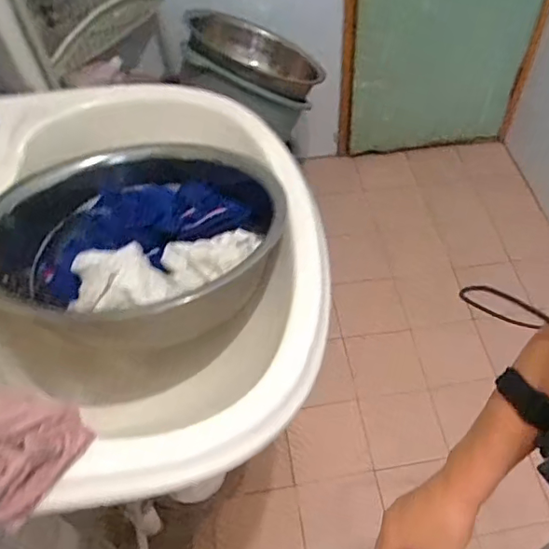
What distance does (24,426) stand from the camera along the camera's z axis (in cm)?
51.1

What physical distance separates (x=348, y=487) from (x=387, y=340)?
446mm

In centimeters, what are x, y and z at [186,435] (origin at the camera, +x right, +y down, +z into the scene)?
(-8.8, 16.8, 53.9)

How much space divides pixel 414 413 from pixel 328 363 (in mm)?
288

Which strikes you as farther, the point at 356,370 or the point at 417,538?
the point at 356,370

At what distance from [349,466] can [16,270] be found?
35.99 inches

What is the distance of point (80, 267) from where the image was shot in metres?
0.725

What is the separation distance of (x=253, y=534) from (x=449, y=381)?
67.1cm

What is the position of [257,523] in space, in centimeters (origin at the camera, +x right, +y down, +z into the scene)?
(-4.0, 62.1, 125.6)

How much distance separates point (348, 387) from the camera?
1470 millimetres

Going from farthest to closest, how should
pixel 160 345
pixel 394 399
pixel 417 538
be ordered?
pixel 394 399 → pixel 160 345 → pixel 417 538

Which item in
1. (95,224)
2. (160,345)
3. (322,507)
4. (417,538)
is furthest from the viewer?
(322,507)

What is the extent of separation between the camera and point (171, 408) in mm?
793

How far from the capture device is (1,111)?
34.11 inches

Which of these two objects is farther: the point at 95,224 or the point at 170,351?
the point at 95,224

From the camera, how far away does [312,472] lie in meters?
1.325

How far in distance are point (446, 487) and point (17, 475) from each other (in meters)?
0.378

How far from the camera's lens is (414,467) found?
128.5cm

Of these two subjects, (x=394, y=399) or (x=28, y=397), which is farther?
(x=394, y=399)

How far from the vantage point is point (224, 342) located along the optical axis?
27.76 inches

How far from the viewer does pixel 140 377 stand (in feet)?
2.294

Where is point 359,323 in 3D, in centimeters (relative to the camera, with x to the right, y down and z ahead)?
(25.9, 15.4, 155.7)

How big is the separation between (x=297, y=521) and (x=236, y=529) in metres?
0.152
